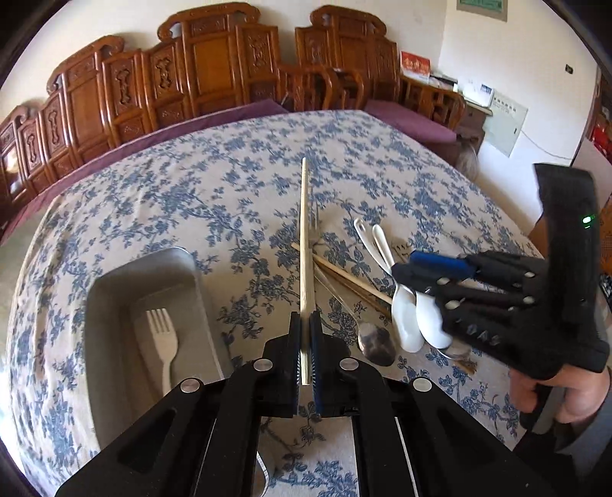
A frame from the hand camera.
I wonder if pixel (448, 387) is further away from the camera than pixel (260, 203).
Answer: no
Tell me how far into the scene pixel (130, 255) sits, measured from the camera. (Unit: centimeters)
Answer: Depth: 24.4 cm.
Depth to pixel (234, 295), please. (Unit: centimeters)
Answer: Maybe 22.0 cm.
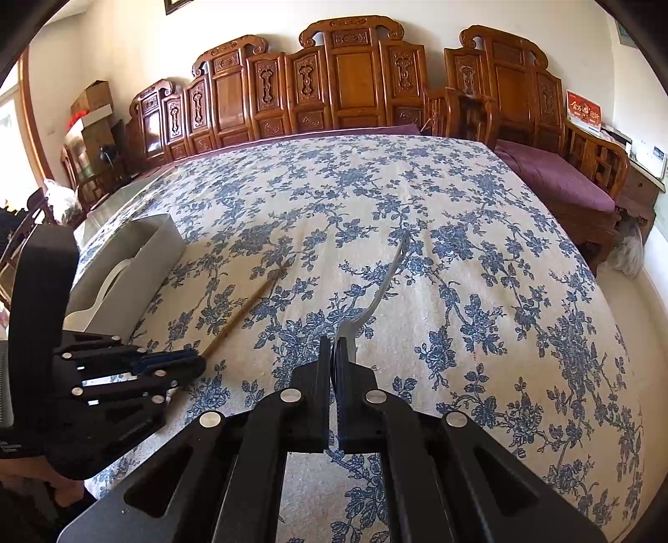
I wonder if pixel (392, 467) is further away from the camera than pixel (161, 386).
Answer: no
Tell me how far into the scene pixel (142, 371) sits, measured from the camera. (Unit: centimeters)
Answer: Depth: 13.0 cm.
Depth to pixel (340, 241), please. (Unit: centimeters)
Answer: Maybe 27.5 cm.
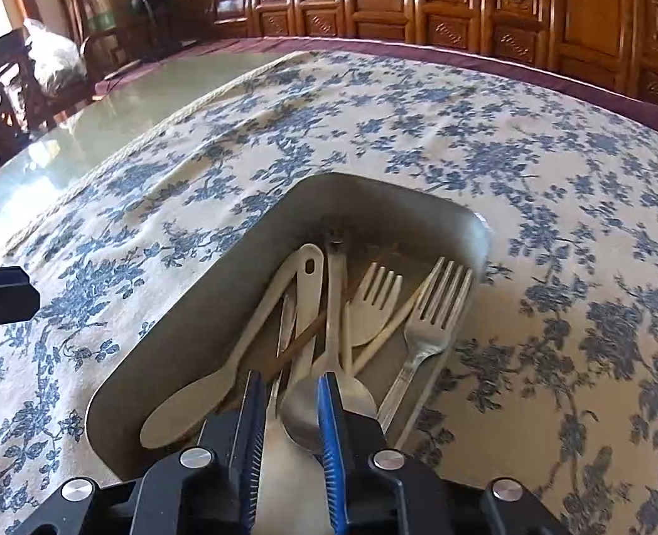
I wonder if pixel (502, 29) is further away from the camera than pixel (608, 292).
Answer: yes
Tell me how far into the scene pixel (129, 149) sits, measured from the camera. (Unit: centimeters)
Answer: Depth: 44.8 cm.
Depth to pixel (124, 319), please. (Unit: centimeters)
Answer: Maybe 24.2 cm.
